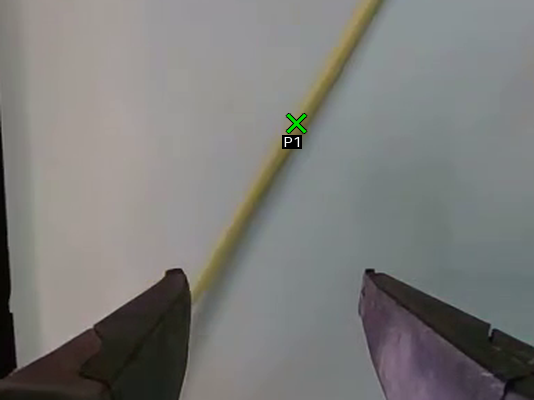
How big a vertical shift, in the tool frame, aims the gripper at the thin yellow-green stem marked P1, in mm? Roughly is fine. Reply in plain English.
Move 36 mm up.
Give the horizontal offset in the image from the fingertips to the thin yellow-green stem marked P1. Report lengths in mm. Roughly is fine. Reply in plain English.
Should be 6 mm to the right.
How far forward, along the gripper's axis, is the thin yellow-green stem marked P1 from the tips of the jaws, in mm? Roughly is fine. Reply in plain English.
28 mm or so.
